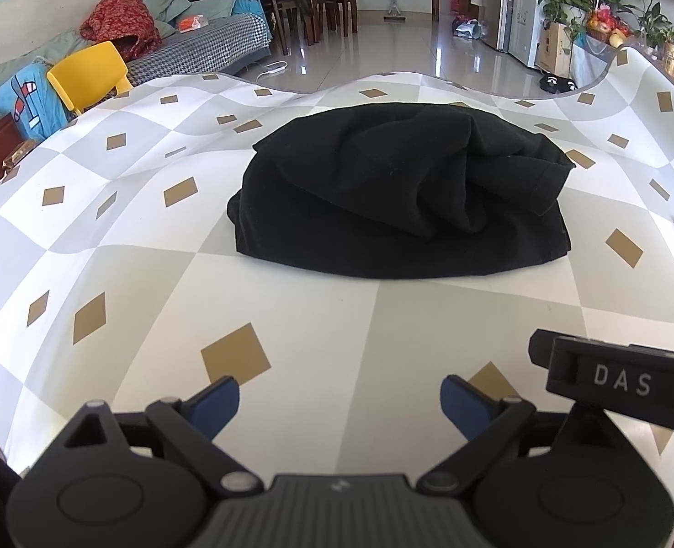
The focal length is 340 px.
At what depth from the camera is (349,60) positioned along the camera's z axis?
1848mm

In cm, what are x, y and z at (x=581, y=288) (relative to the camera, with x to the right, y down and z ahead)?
(21.0, 0.8, 23.9)

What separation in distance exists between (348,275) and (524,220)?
0.475 feet

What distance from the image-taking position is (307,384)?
207 millimetres

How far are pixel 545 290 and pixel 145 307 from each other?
0.337 metres

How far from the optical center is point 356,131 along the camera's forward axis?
0.209 metres

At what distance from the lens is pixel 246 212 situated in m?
0.249

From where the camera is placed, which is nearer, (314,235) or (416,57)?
(314,235)

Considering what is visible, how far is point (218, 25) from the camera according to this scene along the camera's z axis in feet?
4.343

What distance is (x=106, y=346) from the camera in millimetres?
235

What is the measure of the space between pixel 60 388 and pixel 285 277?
228 millimetres

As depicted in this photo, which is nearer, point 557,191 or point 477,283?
point 557,191

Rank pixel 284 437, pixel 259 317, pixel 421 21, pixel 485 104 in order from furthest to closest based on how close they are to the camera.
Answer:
pixel 421 21 → pixel 485 104 → pixel 259 317 → pixel 284 437

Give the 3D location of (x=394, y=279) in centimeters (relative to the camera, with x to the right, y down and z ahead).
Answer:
(4.4, 0.4, 25.9)

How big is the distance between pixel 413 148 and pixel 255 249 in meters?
0.145

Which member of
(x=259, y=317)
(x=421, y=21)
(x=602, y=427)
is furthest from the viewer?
(x=421, y=21)

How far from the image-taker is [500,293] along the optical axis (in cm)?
24.3

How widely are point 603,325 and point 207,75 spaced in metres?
1.033

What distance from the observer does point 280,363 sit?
0.219 meters

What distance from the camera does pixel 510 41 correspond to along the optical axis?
2.014 meters

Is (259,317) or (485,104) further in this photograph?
(485,104)

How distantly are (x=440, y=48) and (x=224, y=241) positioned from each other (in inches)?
111.61

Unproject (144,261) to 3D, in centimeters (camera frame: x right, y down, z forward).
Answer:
(-19.1, -1.6, 30.1)
